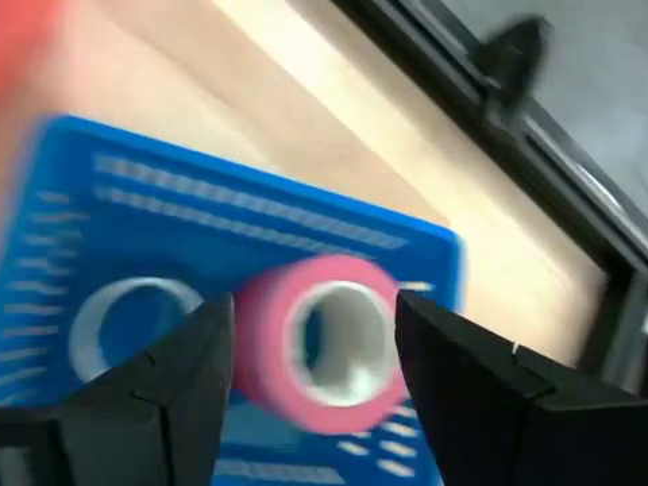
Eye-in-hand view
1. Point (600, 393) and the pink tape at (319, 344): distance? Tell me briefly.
Close to 14 centimetres.
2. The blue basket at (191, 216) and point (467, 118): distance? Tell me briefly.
Close to 18 centimetres.
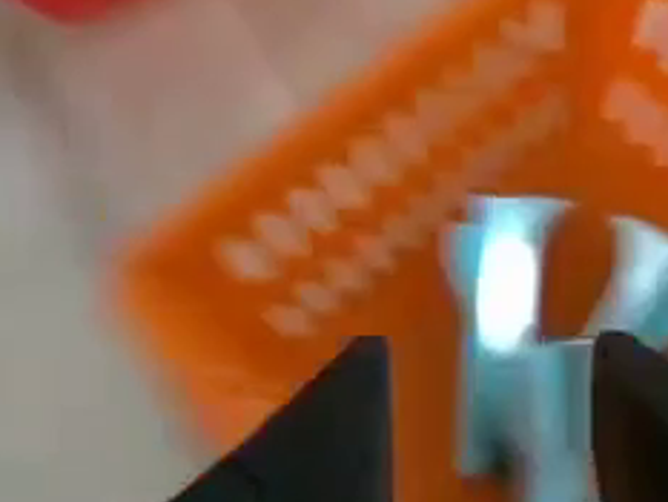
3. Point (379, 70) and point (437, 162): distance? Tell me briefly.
Close to 3 centimetres.
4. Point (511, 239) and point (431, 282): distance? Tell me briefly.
Close to 3 centimetres.
